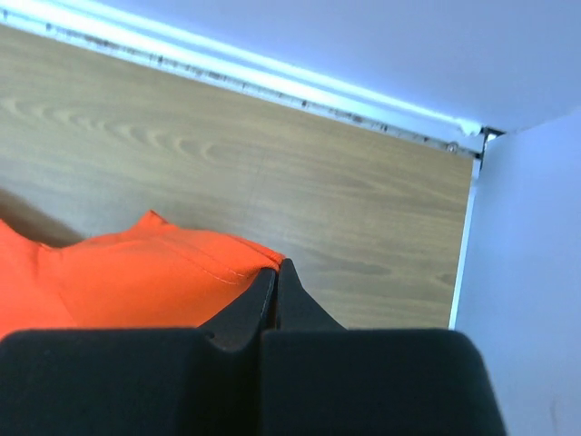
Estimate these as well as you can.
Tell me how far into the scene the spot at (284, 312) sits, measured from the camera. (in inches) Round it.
4
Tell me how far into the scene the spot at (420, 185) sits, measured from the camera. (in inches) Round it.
14
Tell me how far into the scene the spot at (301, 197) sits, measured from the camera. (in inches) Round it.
13
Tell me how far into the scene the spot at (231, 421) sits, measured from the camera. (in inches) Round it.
2
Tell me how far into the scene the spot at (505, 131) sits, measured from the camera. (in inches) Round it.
15
